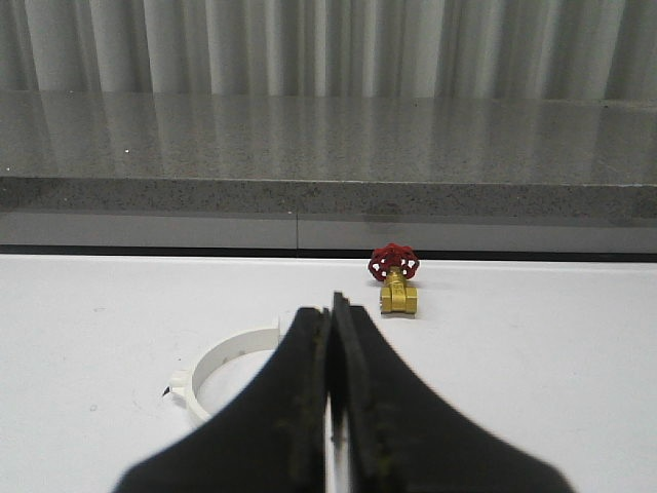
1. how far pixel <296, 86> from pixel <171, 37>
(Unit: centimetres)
27.9 cm
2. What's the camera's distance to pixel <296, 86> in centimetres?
109.4 cm
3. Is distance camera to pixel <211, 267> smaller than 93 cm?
yes
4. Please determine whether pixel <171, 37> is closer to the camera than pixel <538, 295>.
no
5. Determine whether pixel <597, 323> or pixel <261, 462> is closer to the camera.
pixel <261, 462>
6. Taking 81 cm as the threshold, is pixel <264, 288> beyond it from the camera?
no
